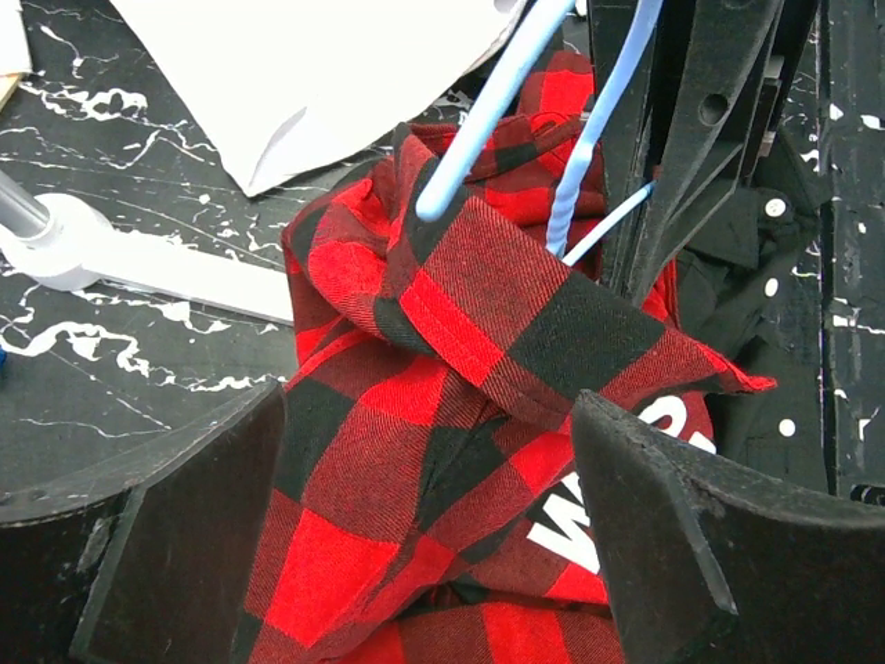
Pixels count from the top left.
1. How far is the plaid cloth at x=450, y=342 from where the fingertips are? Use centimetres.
1.9 centimetres
